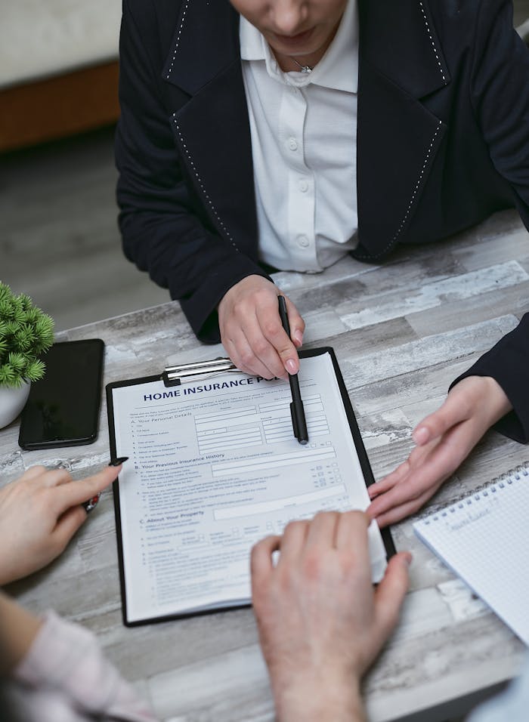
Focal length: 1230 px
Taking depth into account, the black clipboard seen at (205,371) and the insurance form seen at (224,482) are 145 millimeters apart.
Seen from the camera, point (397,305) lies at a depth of 1258 millimeters.
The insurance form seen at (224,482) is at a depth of 1088 millimeters.
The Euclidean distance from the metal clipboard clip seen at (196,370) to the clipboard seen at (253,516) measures 193 millimeters.
